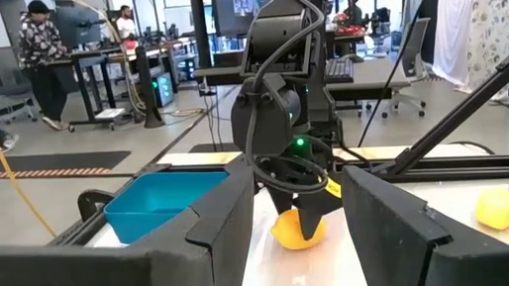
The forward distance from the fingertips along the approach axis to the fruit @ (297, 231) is 25.8 centimeters.
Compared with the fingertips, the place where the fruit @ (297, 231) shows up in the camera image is lower.
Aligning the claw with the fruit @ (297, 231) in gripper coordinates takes 2.4 centimeters right and 21.7 centimeters down.
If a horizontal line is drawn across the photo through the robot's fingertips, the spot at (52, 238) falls below it.
